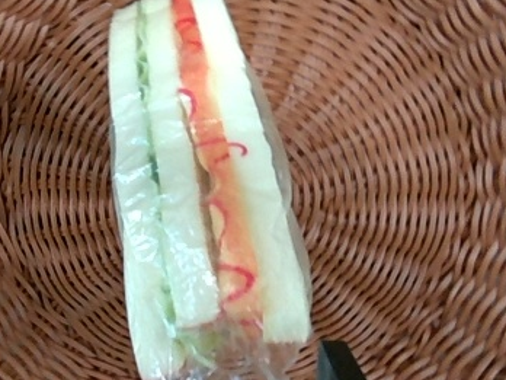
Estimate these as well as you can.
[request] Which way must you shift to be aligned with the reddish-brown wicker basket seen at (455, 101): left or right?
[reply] right
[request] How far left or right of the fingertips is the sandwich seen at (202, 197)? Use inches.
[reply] 0.5 in to the right
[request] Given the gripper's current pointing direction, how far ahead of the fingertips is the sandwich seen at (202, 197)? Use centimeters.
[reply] 1.4 cm
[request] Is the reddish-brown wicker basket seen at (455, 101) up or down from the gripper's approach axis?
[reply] up
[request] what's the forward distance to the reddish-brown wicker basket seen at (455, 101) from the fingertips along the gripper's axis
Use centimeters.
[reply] 10.0 cm
